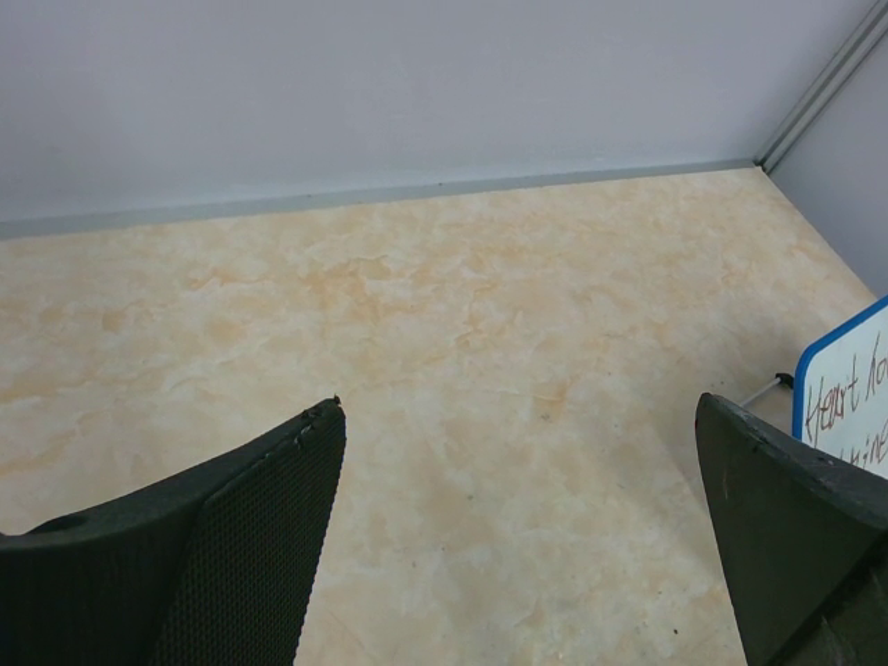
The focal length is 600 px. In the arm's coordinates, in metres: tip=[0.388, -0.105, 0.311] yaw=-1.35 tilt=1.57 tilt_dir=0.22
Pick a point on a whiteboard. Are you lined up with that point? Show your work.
Whiteboard: pixel (872, 371)
Spot straight below the gripper: (375, 661)
Offset right in the picture: about 0.333 m
Offset up in the picture: about 0.194 m
Picture right, in the arm's axes = (cos(yaw), sin(yaw)) = (cos(-1.35), sin(-1.35)) = (0.219, -0.976)
Picture up, in the arm's axes = (-sin(yaw), cos(yaw)) = (0.976, 0.219)
Move = offset right * picture right + offset up * picture up = 0.333 * (0.219, -0.976) + 0.194 * (0.976, 0.219) = (0.262, -0.283) m
New position = tip + move = (0.388, -0.105) + (0.262, -0.283) = (0.650, -0.388) m
Distance to move = sqrt(0.262^2 + (-0.283)^2) = 0.386 m
Lined up (within 0.02 m)? 0.386 >= 0.02, so no
